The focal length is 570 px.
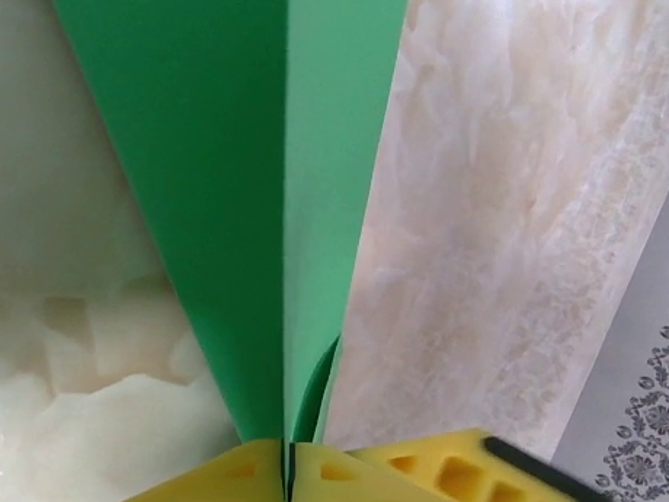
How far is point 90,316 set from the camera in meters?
0.106

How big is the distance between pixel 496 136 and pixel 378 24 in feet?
0.325

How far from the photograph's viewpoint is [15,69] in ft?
0.268

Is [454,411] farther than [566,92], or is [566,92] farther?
[454,411]

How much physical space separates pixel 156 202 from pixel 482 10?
132mm

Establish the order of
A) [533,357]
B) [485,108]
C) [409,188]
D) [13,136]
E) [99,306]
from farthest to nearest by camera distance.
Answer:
[533,357] > [485,108] > [409,188] > [99,306] > [13,136]

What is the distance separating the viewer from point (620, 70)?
32.9 cm

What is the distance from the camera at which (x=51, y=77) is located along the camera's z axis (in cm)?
8.7

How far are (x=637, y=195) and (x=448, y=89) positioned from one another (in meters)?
0.366

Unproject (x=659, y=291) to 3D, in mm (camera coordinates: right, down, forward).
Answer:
(354, 45, 654)

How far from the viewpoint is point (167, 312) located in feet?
0.399

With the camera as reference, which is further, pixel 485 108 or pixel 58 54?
pixel 485 108

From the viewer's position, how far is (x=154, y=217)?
0.356 ft

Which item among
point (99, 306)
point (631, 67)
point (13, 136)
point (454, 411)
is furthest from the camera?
point (631, 67)

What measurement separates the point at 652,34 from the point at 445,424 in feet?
0.850

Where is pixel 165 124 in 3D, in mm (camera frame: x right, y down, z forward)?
(-30, -22, 100)

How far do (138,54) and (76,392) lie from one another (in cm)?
6.6

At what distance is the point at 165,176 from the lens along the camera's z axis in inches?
4.12

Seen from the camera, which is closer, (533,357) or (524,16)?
(524,16)

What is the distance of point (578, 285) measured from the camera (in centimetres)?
42.4

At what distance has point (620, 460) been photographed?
638 millimetres

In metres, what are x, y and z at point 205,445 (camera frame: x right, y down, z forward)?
(-0.034, 0.051, 0.147)

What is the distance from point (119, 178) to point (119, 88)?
0.017 metres
